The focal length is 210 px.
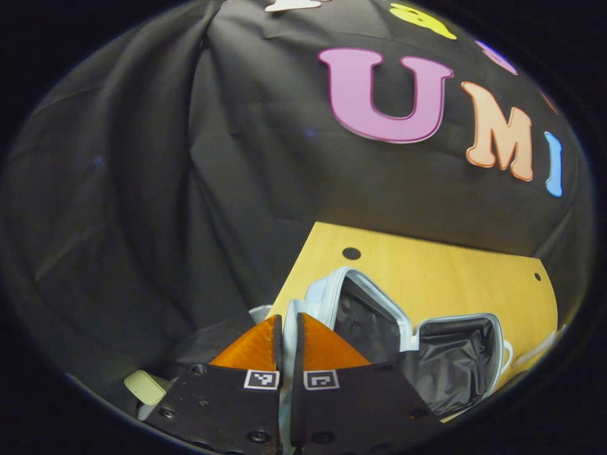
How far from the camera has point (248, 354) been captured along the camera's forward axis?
8.1cm

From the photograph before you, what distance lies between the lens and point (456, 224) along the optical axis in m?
0.512

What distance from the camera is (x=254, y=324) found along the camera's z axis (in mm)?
912

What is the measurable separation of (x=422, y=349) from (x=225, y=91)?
33.71 inches

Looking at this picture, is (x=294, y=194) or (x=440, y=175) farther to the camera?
(x=294, y=194)

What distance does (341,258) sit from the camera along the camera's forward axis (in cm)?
54.1

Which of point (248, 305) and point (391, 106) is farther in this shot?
point (248, 305)

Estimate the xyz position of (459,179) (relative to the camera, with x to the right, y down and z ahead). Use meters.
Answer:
(0.437, -0.153, 0.425)

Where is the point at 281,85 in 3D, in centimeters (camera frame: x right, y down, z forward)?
(-5.2, -42.1, 40.3)

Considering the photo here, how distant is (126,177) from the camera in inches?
13.96

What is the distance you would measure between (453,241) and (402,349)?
0.491 m

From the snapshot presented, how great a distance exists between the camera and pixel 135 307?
41.8cm

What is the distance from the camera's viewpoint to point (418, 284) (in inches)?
17.39

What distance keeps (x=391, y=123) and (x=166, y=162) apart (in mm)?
614

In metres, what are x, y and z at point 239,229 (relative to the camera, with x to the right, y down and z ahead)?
(-0.237, 0.009, 0.720)

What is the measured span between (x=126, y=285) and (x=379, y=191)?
795 mm

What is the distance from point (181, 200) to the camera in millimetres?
543

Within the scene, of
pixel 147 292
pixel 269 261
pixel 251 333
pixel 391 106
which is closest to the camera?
pixel 251 333

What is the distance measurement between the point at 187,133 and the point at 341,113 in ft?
1.475

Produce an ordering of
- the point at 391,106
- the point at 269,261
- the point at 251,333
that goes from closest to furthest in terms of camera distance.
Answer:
the point at 251,333
the point at 391,106
the point at 269,261

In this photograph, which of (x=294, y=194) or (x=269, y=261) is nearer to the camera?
(x=294, y=194)

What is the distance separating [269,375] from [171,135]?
2.118 ft

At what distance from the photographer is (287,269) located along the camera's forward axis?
0.868 meters
